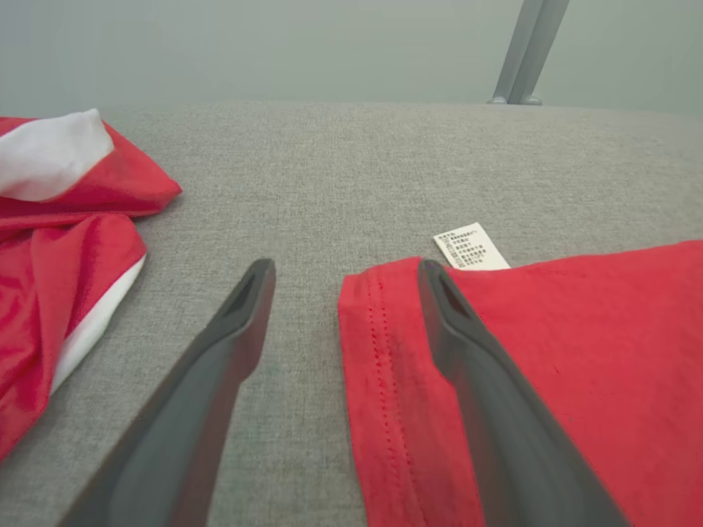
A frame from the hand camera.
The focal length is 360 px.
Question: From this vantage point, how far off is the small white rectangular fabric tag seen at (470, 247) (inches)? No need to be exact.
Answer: about 7 inches

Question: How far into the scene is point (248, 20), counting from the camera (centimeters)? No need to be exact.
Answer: about 48 centimeters

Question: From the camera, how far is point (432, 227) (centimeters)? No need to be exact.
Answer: about 19 centimeters

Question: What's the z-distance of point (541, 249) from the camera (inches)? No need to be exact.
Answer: about 7 inches

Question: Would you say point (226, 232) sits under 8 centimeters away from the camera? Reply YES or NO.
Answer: NO

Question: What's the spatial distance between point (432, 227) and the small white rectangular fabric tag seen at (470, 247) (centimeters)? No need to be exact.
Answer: about 2 centimeters

